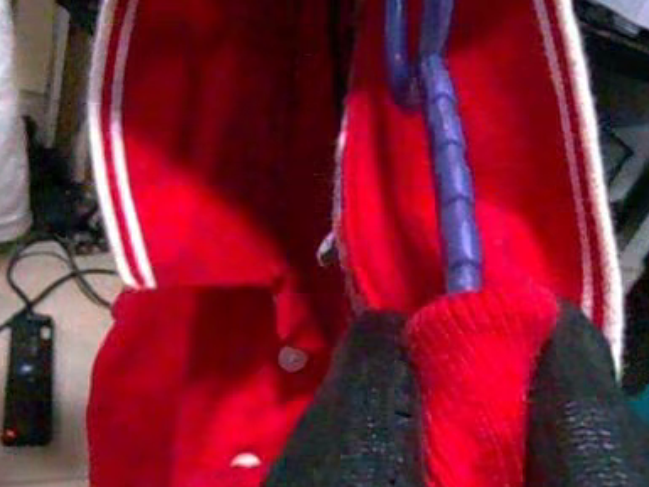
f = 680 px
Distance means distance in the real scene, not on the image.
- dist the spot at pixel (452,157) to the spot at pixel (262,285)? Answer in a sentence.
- Taking depth into account, the spot at pixel (452,157) and the spot at pixel (262,285) are 11.6 centimeters apart.
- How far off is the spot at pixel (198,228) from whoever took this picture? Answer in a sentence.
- Relative to the camera, the spot at pixel (198,228) sits at a depth of 20.5 centimeters.
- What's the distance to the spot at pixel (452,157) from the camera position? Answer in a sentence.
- The camera sees the spot at pixel (452,157) at a depth of 10.0 centimeters.
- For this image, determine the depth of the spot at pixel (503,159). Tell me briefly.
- The spot at pixel (503,159) sits 11.5 centimeters from the camera.
